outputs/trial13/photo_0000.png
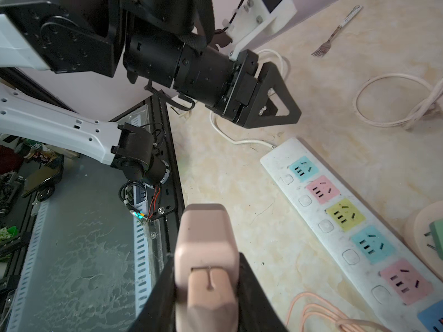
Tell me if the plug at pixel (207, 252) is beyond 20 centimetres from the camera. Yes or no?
No.
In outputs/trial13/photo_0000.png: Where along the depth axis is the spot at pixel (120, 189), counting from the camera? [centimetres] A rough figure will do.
46 centimetres.
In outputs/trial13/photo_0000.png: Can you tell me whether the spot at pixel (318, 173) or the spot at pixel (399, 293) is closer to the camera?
The spot at pixel (399, 293).
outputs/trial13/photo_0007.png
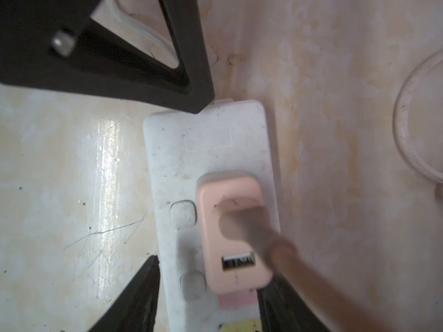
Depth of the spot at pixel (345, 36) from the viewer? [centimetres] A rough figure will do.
16 centimetres.
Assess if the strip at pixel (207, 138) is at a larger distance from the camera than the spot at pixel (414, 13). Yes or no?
No.
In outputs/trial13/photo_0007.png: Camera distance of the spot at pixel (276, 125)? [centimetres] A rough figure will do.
15 centimetres.
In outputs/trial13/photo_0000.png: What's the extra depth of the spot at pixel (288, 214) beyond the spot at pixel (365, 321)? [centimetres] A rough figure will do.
8 centimetres.
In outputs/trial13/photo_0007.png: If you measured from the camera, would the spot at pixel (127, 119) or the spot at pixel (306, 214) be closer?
The spot at pixel (127, 119).
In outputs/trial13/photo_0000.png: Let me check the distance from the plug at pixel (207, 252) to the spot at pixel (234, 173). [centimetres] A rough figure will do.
33 centimetres.
